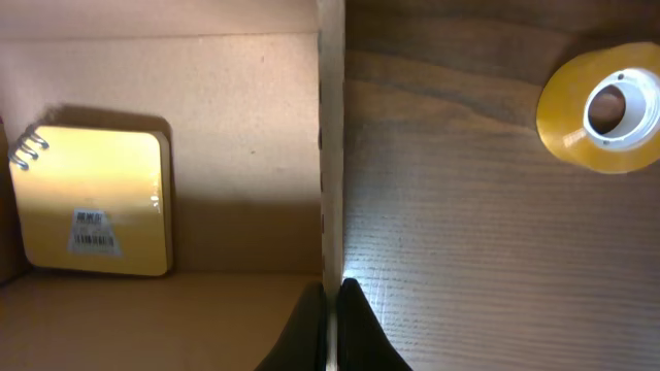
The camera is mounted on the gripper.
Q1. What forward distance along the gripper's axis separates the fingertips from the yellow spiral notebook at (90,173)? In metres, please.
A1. 0.08

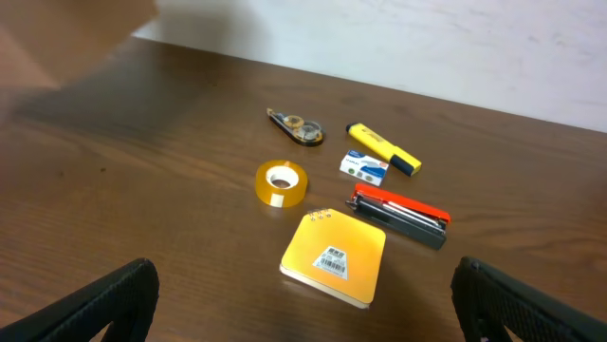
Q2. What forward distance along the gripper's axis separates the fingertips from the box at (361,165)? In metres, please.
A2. 0.27

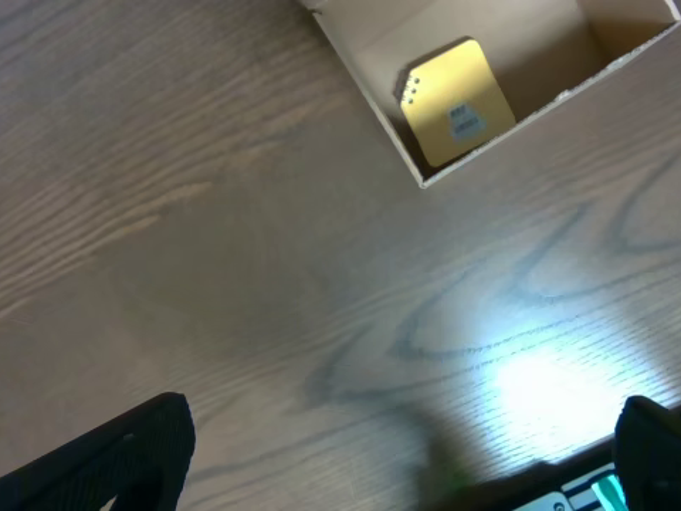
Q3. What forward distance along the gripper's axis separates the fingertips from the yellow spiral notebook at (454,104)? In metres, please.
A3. 0.33

